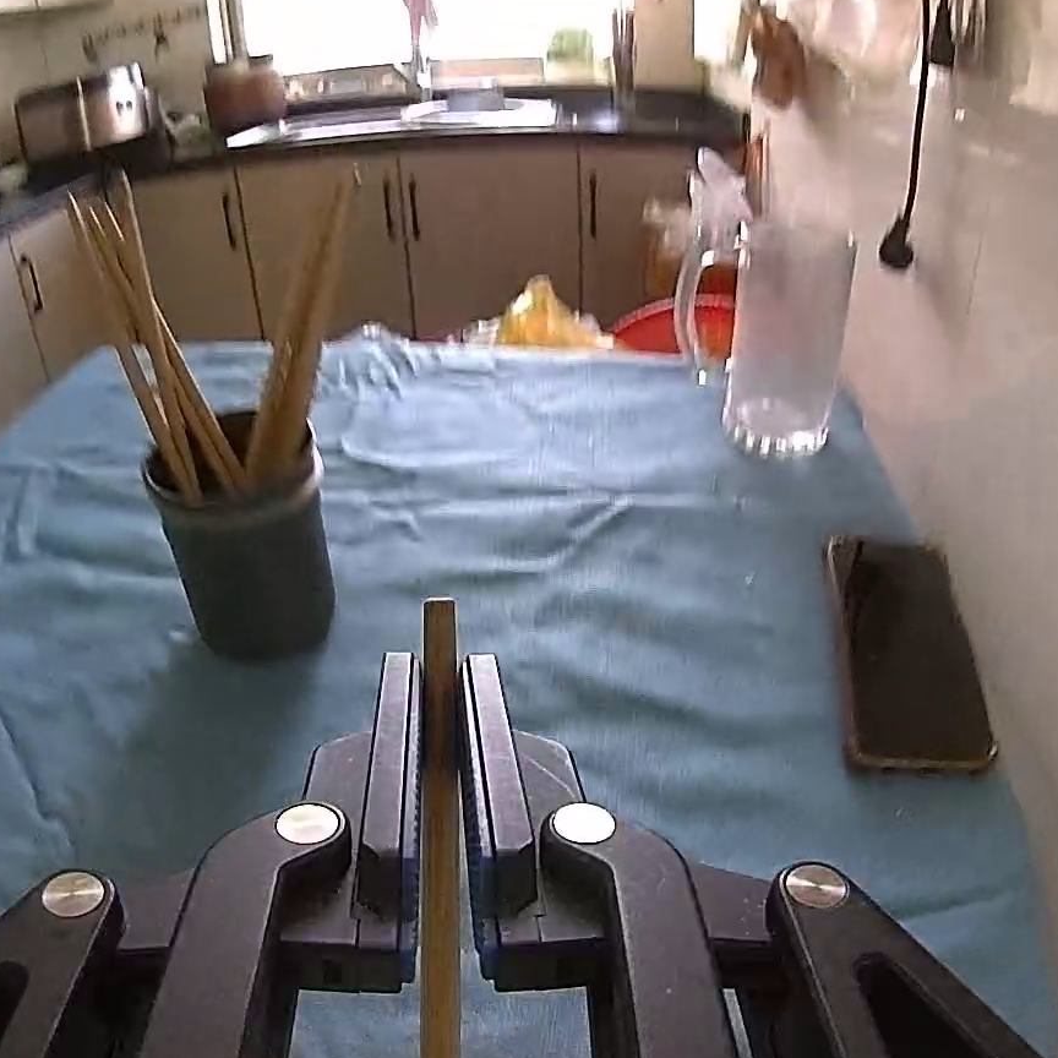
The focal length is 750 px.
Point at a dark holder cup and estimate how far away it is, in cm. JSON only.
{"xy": [252, 560], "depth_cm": 32.5}
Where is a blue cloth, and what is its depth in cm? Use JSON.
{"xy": [639, 571], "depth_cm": 39.6}
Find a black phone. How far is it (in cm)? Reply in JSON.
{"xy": [912, 692], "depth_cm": 29.1}
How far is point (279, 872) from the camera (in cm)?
7.0
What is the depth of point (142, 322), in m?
0.334
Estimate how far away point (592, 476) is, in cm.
47.5
